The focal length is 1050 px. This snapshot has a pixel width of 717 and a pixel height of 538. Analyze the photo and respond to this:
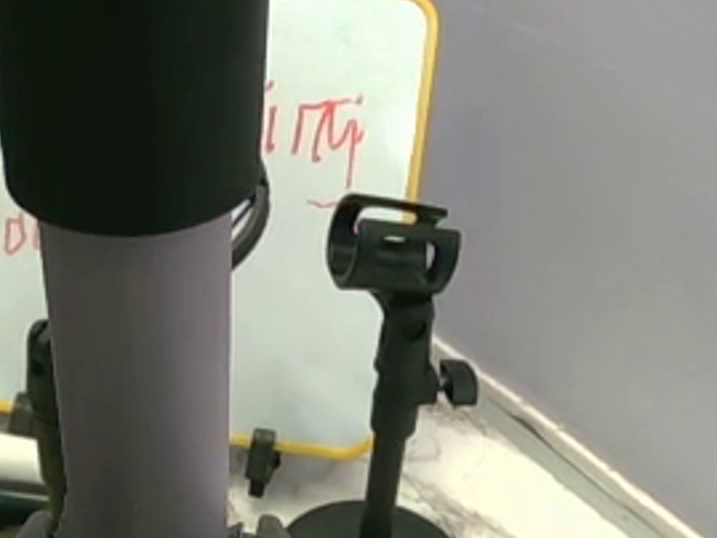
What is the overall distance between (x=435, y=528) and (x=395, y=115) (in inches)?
9.39

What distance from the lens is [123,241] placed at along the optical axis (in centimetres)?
9.2

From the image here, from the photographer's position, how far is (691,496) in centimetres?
62.9

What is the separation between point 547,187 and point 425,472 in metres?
0.188

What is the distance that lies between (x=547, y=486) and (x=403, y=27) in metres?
0.287

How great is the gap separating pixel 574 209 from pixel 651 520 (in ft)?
0.625

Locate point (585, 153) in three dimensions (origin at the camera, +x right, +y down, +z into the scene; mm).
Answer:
(127, -64, 632)

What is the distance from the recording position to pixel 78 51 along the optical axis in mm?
82

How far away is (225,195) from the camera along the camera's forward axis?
9.4 centimetres

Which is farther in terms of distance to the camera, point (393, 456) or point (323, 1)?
point (323, 1)

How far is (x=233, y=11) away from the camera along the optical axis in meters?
0.086

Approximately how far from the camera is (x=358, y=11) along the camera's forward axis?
64.1 cm

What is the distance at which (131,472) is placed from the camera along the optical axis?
0.105m

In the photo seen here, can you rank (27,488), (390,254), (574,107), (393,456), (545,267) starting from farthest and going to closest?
1. (545,267)
2. (574,107)
3. (27,488)
4. (393,456)
5. (390,254)

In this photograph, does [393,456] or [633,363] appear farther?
[633,363]

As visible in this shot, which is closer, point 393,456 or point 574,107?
point 393,456

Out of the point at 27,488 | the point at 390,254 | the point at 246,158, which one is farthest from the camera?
the point at 27,488

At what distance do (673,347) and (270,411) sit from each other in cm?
23.0

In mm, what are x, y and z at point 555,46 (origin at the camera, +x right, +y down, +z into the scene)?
(108, -123, 628)

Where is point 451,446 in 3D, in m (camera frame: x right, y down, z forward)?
(0.059, 0.114, 0.676)

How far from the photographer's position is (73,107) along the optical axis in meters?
0.085

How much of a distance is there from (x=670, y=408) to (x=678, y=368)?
0.027 meters

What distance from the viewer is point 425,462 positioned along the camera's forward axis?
25.99 inches
